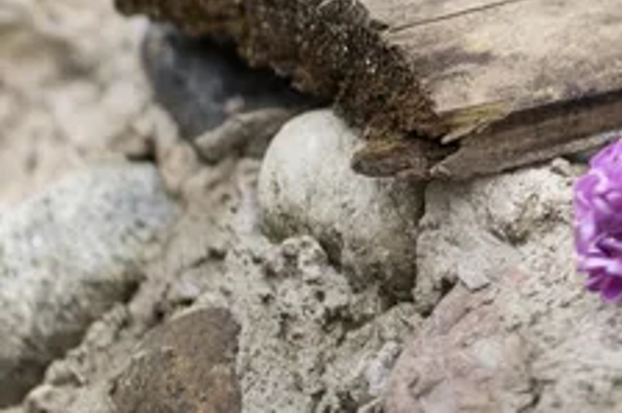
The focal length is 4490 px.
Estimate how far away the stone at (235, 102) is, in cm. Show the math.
Endpoints: (148, 24), (301, 112)
Actual span: about 4.0 cm
Span in the image = sqrt((301 - 148)^2 + (112 - 24)^2) = 177 px
Depth = focal length * actual span / span in the image = 4490 * 4.0 / 177 = 101.5 cm
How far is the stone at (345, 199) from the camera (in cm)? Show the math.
Endpoints: (260, 163), (417, 251)
Actual span: about 3.8 cm
Span in the image = sqrt((417 - 260)^2 + (251 - 163)^2) = 180 px
Depth = focal length * actual span / span in the image = 4490 * 3.8 / 180 = 94.8 cm
